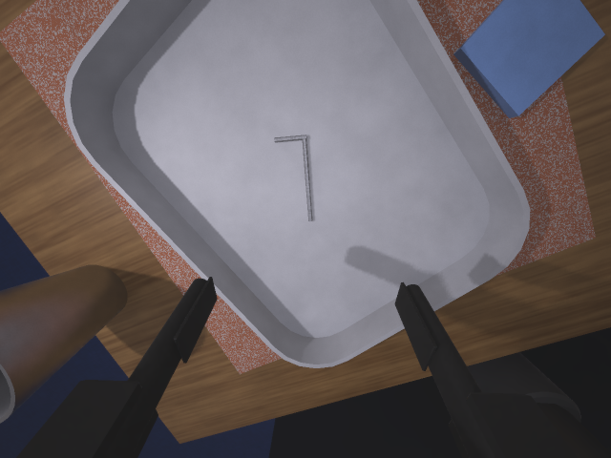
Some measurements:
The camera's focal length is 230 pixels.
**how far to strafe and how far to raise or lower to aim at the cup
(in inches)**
left by 7.6, down by 2.2

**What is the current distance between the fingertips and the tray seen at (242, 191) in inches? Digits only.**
4.8

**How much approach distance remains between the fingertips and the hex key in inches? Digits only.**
4.1

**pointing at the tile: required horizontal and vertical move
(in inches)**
right by 6.2, up by 5.0

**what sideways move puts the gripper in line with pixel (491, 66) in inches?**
right by 5.3

